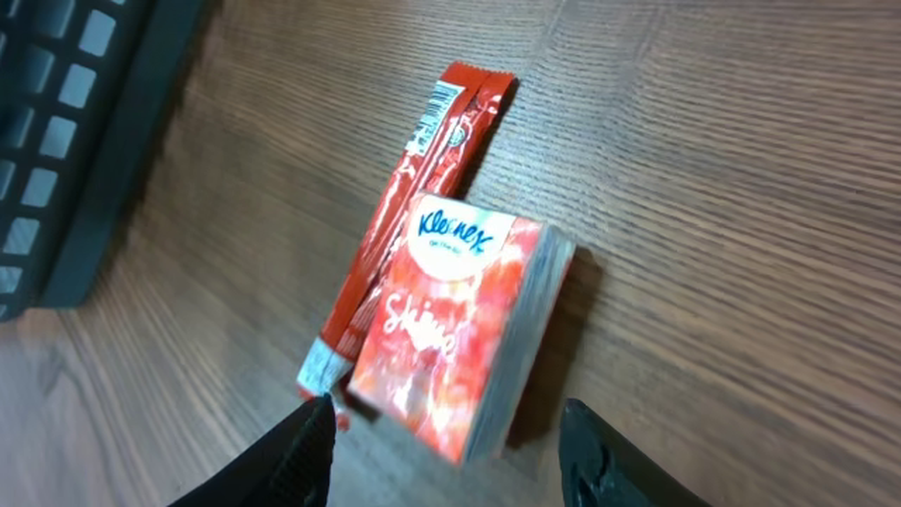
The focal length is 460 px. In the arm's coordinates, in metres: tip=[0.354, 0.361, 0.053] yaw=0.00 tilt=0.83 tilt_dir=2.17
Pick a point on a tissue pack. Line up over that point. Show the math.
Tissue pack: at (458, 331)
Spot straight below the gripper: (547, 398)
Offset right in the picture ≈ -0.016 m
Offset up in the picture ≈ 0.020 m
Picture right, in the arm's axes = (cos(yaw), sin(yaw)) = (cos(0.00), sin(0.00)) = (1.000, 0.000)
Picture up, in the arm's axes = (-sin(yaw), cos(yaw)) = (0.000, 1.000)
Move = offset right · picture right + offset up · picture up = -0.016 · (1.000, 0.000) + 0.020 · (0.000, 1.000) = (-0.016, 0.020) m
Goal = tip + move = (0.354, 0.361) + (-0.016, 0.020) = (0.338, 0.381) m
Length of the move = √((-0.016)² + 0.020²) = 0.026 m
Lined up before moving (within 0.02 m)? 0.026 ≥ 0.02, so no
